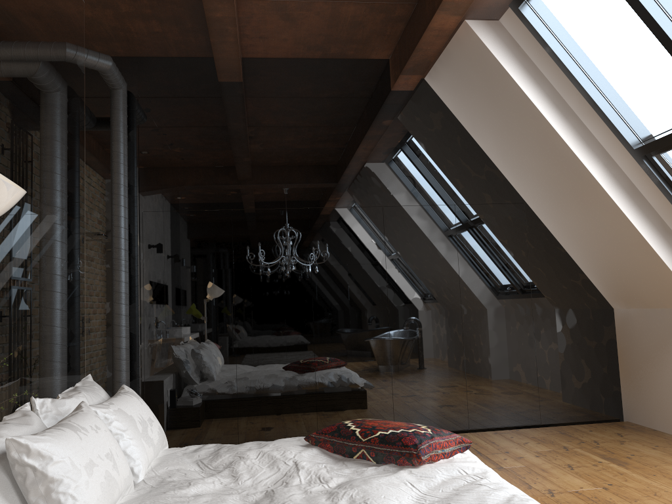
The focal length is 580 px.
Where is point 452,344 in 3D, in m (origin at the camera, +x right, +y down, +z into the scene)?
(1.03, 0.81, 5.13)

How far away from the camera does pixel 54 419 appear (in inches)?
99.9

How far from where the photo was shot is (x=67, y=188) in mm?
3654

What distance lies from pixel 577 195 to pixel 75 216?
3698 millimetres

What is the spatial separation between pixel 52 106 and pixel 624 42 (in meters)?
3.48

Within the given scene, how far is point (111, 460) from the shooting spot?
2.18 m

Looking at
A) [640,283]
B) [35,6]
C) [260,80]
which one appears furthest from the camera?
[260,80]

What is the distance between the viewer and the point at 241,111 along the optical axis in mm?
5106

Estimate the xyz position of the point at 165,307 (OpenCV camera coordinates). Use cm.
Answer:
(-143, 46, 486)

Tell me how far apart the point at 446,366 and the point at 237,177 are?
246 cm

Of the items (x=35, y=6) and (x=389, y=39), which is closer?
(x=35, y=6)

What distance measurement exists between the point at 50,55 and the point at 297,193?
88.1 inches

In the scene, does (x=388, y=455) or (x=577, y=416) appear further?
(x=577, y=416)

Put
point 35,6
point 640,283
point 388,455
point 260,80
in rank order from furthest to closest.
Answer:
point 260,80 > point 640,283 > point 35,6 > point 388,455

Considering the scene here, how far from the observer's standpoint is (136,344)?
15.8 ft

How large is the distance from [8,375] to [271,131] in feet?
10.0

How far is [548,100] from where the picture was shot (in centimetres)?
428

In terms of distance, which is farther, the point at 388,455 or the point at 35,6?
the point at 35,6

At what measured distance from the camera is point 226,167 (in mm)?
5040

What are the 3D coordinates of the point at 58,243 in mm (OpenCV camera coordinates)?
(-1645, -52, 3445)

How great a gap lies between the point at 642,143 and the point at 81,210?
12.6 ft

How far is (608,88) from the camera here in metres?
3.96

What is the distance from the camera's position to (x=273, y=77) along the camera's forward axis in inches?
204
